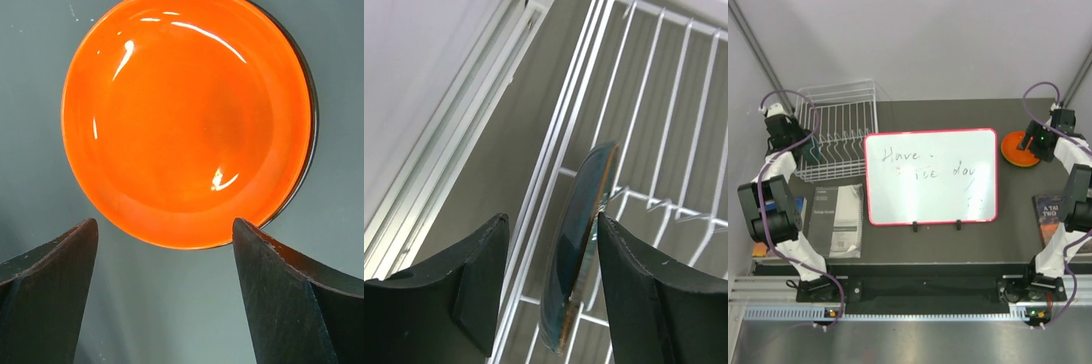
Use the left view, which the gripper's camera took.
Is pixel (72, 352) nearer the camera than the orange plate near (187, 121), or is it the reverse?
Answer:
Pixel (72, 352), it seems.
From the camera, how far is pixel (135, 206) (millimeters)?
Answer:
200 mm.
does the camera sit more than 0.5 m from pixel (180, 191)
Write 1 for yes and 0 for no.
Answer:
0
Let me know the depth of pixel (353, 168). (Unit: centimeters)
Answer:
Depth: 17.9 cm.
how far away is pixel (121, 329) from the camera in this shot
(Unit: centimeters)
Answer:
It's roughly 25.8 cm from the lens.
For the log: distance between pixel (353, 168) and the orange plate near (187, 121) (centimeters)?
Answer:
About 10.4 cm.
